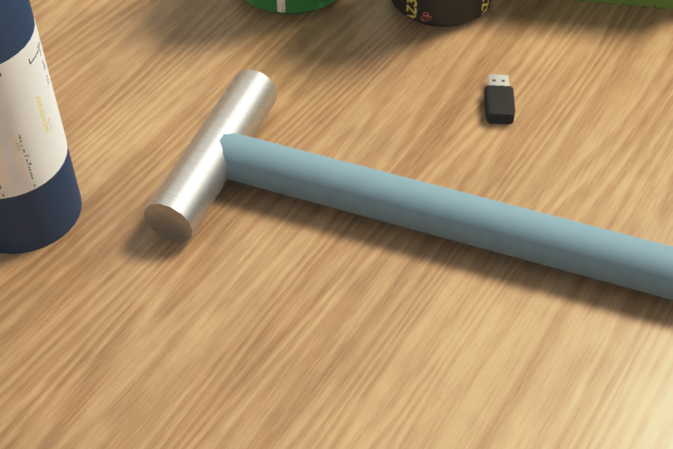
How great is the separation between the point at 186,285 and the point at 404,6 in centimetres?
24.3

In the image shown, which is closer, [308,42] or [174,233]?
[174,233]

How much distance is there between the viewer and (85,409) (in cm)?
46.0

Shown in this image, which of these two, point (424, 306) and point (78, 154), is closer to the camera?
point (424, 306)

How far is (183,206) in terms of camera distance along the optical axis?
51.0 centimetres

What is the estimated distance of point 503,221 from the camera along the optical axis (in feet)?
1.652

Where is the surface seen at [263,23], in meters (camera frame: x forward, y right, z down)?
(0.649, -0.045, -0.126)

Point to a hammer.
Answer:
(385, 198)

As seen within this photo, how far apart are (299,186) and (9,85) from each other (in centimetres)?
15.2

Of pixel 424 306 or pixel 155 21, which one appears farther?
pixel 155 21

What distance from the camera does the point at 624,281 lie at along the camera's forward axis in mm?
494

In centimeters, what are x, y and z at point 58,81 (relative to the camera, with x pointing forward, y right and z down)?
(61.1, -16.4, -8.4)

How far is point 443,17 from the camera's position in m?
0.636

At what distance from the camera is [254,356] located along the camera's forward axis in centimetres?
48.0

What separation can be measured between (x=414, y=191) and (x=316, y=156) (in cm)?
5.5

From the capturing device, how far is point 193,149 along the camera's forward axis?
0.535 metres

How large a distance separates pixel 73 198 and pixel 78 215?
1.2 centimetres

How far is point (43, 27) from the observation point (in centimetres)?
64.6
